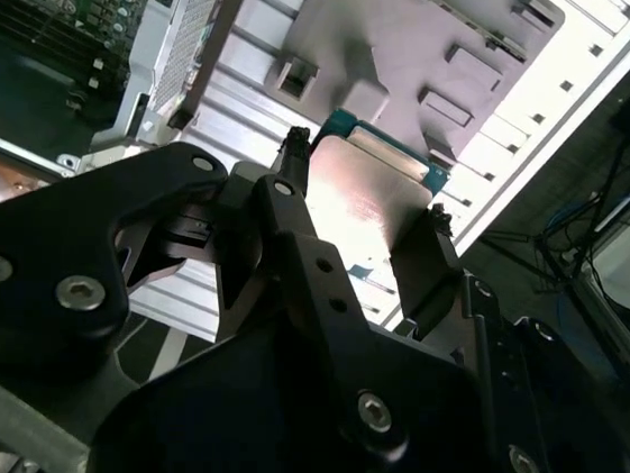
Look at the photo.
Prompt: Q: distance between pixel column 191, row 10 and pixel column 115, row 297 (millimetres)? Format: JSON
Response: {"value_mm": 292}

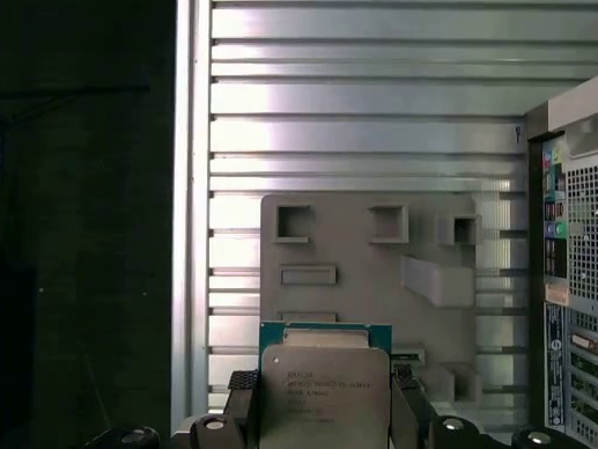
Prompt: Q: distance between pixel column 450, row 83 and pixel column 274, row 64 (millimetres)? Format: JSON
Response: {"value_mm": 185}

